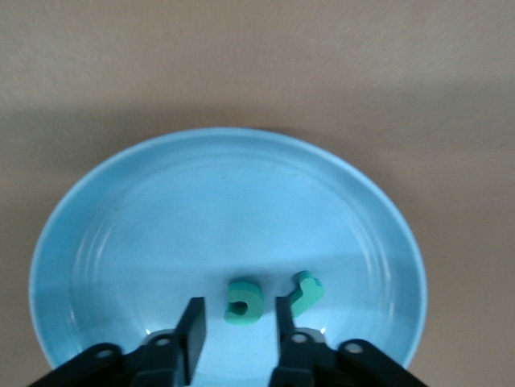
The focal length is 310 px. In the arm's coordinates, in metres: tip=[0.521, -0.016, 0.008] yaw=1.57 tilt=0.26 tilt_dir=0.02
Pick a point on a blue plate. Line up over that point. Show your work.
Blue plate: pixel (161, 210)
Where the gripper would land: (241, 307)
Error right in the image ≈ -0.039 m
Error up in the image ≈ 0.055 m
Image right, in the arm's axes = (cos(yaw), sin(yaw)) = (cos(1.57), sin(1.57)) = (0.001, 1.000)
Image up, in the arm's axes = (-sin(yaw), cos(yaw)) = (-1.000, 0.001)
Move = error right × image right + error up × image up = -0.039 × (0.001, 1.000) + 0.055 × (-1.000, 0.001) = (-0.055, -0.039) m
New position = tip + move = (0.521, -0.016) + (-0.055, -0.039) = (0.466, -0.055) m
Distance to move = √((-0.055)² + (-0.039)²) = 0.067 m
Lined up to begin with (within 0.02 m)? 0.067 ≥ 0.02, so no
